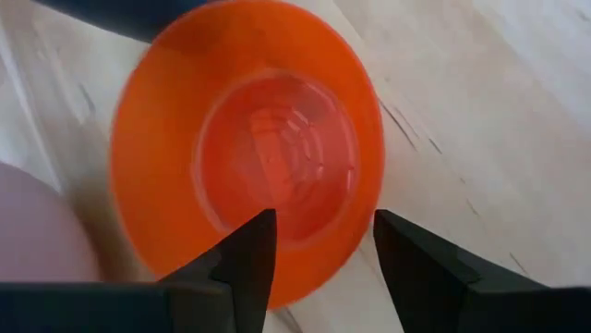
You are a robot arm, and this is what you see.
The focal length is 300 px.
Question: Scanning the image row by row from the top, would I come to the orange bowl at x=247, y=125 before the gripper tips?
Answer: Yes.

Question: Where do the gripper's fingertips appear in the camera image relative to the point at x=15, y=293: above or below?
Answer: In the camera image, the gripper's fingertips are above the point at x=15, y=293.

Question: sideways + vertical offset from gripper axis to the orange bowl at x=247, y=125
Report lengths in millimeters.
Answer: To line the gripper up with the orange bowl at x=247, y=125 in its own frame, it should move 37 mm to the left and 21 mm up.

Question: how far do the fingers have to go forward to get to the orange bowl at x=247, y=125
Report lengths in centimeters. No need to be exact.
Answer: For the fingertips to be even with the orange bowl at x=247, y=125, the arm must advance 6 cm.

